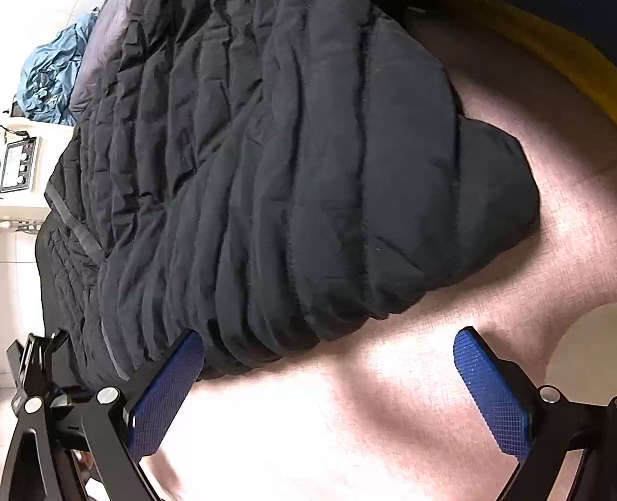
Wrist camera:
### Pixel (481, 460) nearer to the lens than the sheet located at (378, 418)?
Yes.

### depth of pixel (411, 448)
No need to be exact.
Around 5 inches.

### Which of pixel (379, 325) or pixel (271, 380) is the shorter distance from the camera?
Pixel (379, 325).

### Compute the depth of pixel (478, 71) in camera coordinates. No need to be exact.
Around 5 inches.

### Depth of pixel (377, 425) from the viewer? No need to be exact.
Around 6 inches.

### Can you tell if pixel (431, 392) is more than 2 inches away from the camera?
Yes.

